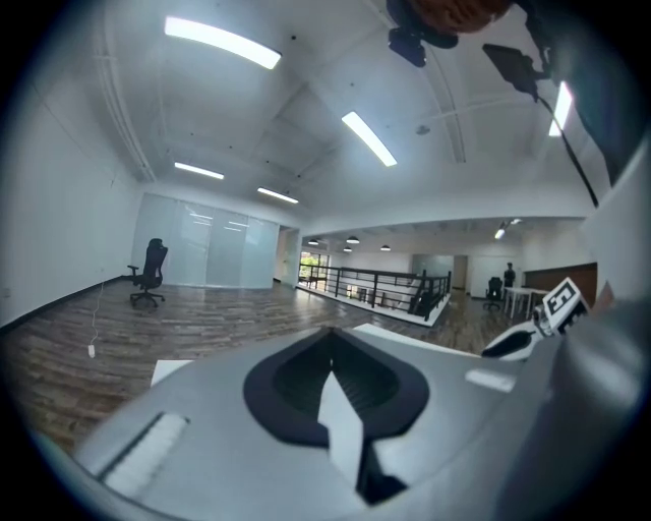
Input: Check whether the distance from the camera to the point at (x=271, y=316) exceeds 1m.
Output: yes
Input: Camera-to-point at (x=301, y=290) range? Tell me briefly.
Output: Estimated at 4.91m.
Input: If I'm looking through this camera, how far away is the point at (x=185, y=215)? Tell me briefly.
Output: Roughly 3.05m.
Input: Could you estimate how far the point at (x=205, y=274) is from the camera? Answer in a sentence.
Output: It's about 3.41m away.
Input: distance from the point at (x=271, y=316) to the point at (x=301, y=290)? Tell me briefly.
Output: Around 2.48m, point to point.
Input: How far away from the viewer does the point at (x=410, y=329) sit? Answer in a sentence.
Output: I'd estimate 2.35m.
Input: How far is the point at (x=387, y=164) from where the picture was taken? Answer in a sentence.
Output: It's 2.06m away.
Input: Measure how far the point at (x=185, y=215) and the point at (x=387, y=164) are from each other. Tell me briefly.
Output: 4.63m
